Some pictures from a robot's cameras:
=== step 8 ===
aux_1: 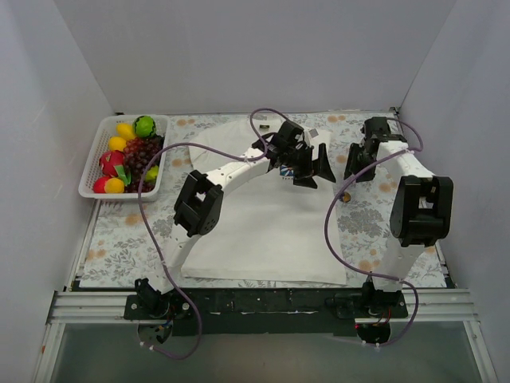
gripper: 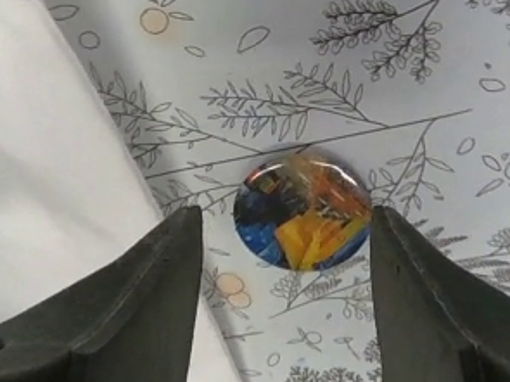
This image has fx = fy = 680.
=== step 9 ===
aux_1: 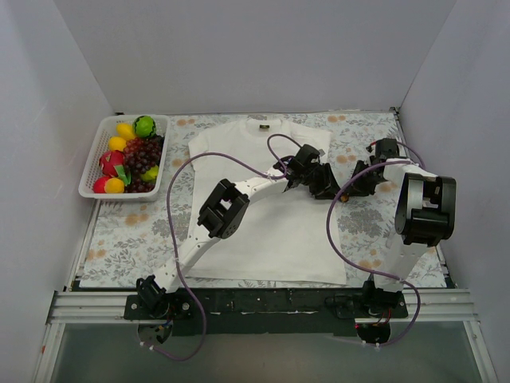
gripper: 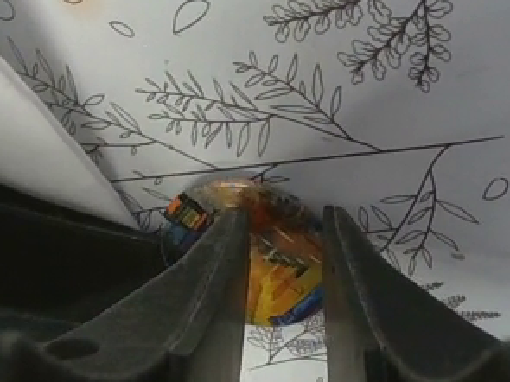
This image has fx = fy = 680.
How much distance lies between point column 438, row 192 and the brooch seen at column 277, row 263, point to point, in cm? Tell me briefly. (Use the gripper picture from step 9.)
I'd say 4.2 cm.
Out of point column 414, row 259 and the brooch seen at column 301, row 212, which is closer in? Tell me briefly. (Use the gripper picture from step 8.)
Point column 414, row 259 is closer to the camera.
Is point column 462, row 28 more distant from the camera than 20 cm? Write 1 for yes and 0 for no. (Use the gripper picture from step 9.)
0
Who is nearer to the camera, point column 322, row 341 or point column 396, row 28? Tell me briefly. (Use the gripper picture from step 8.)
Point column 396, row 28, it seems.
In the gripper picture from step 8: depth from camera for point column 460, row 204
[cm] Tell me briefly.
20.9 cm or so.
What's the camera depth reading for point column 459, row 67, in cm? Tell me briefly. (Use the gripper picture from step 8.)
Estimated at 18.5 cm.
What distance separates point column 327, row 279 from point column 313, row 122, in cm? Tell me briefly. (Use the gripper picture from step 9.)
It comes to 3.2 cm.
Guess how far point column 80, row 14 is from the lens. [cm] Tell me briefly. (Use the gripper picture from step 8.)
Estimated at 20.0 cm.
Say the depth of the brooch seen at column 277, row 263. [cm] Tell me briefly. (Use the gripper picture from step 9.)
Approximately 15.8 cm.
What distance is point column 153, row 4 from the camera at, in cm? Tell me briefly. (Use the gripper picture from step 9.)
Roughly 13.9 cm.
